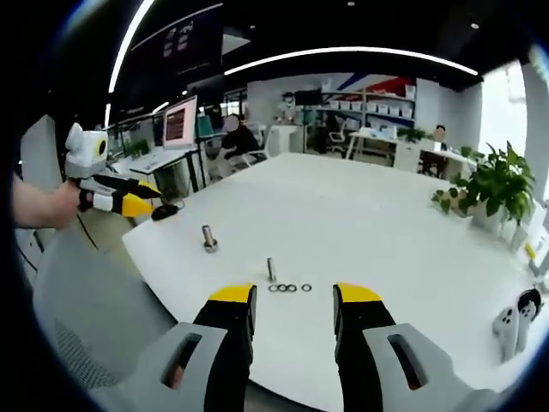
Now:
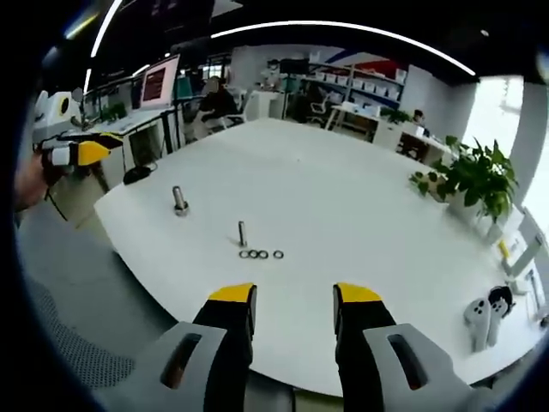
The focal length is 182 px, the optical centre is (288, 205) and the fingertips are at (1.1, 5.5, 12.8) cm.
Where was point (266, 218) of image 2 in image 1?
[293, 253]
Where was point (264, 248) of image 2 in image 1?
[293, 282]
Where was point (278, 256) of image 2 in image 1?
[306, 289]
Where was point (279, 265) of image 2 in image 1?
[307, 297]
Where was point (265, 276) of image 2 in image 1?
[293, 307]
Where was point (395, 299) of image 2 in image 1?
[419, 319]
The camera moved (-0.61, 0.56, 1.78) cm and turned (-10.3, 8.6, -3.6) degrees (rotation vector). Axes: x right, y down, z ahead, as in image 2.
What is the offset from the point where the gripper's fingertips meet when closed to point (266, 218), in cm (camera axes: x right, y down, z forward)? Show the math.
In image 1: (293, 253)
Lens distortion: small
Corrected for the turn = (293, 253) rotated by (10.3, -8.6, 3.6) degrees = (264, 219)
Parallax in x = 264 − 266 = -2 px, too small to triangulate
Depth ≈ 38.9 cm
Right of the camera = (x − centre x) × depth / focal length = (266 − 288) × 38.9 / 182 = -4.7 cm
Down from the camera = (y − centre y) × depth / focal length = (218 − 205) × 38.9 / 182 = 2.8 cm
From the fingertips = (right, down, depth) − fingertips = (-4.7, 2.8, 38.9) − (1.1, 5.5, 12.8) = (-5.8, -2.7, 26.1) cm
Is that point where the fingertips would close? no
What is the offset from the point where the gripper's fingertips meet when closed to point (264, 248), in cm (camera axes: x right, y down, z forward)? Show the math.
In image 1: (293, 282)
Lens distortion: small
Corrected for the turn = (293, 282) rotated by (10.3, -8.6, 3.6) degrees = (262, 246)
Parallax in x = 262 − 264 = -2 px, too small to triangulate
Depth ≈ 32.6 cm
Right of the camera ≈ -4.4 cm
Down from the camera ≈ 7.9 cm
From the fingertips = (right, down, depth) − fingertips = (-4.4, 7.9, 32.6) − (1.1, 5.5, 12.8) = (-5.5, 2.4, 19.8) cm
Is that point where the fingertips would close? no
